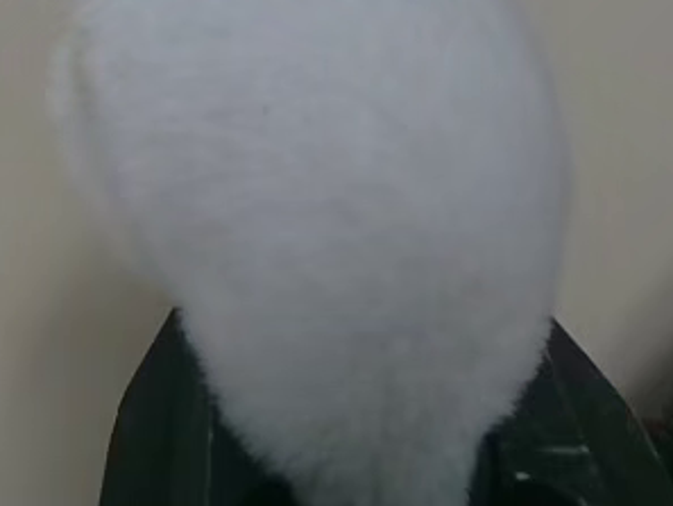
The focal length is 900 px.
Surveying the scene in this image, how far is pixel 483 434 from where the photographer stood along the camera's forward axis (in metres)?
0.066

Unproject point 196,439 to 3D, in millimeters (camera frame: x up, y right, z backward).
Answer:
(-13, -10, -61)

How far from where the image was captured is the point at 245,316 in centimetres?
6.5

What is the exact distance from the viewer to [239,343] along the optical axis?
0.065 metres

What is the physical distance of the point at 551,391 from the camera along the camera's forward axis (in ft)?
0.221

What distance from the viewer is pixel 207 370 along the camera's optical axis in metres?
0.064

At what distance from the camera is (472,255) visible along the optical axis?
6.6cm

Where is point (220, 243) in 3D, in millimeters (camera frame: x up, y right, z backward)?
(1, -8, -64)

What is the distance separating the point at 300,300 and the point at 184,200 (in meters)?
0.011

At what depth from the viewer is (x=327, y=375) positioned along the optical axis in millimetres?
64

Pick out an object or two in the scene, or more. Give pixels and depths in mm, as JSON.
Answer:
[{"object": "white fluffy pom-pom", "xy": [320, 196], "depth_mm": 64}]

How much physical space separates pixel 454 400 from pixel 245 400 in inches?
0.58

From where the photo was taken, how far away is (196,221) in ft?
0.209
